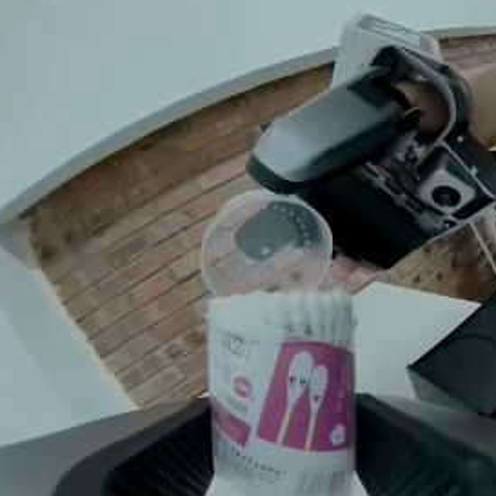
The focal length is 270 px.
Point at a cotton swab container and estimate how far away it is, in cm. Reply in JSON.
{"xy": [280, 346], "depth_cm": 6.9}
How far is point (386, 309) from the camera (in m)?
0.647
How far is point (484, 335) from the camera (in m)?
0.321
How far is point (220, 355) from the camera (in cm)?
7.7
